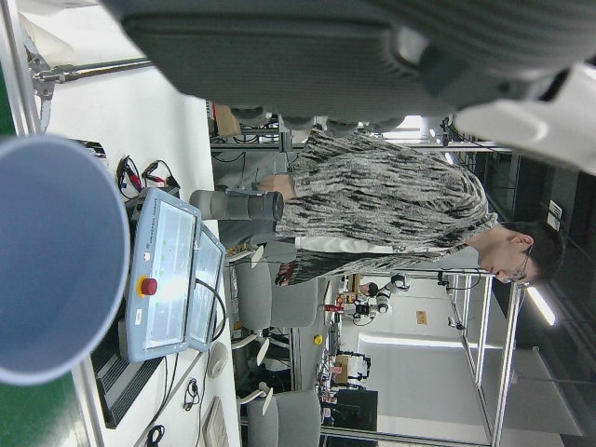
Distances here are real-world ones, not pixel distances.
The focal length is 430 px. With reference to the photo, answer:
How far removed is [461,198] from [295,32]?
132.3cm

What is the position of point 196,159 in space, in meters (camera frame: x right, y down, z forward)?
(-0.254, -0.154, 1.067)

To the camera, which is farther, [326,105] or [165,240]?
[165,240]

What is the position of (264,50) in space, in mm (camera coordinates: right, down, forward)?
(-7, -34, 85)

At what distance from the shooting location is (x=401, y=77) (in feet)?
0.29

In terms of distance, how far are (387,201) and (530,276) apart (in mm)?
507

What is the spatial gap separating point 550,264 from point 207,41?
4.879 feet

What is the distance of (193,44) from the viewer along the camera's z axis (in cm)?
8.6

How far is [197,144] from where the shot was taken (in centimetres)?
107.0

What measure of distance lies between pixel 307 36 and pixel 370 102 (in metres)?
0.03

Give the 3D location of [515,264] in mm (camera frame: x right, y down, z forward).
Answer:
(665, 133, 1326)

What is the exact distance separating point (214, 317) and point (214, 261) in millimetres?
144

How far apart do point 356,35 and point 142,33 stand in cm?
4.3

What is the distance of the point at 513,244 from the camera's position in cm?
131.9

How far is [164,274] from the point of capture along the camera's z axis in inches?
31.23

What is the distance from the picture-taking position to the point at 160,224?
0.78 metres

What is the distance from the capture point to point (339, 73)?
0.09m

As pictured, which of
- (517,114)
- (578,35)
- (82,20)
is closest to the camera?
(578,35)

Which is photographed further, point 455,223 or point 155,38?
point 455,223

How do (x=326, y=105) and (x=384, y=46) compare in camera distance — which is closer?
(x=384, y=46)

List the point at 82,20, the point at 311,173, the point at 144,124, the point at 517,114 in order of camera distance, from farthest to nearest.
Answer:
the point at 311,173 > the point at 144,124 > the point at 82,20 > the point at 517,114

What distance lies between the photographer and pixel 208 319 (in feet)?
3.32

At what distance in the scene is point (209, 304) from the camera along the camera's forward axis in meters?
1.02
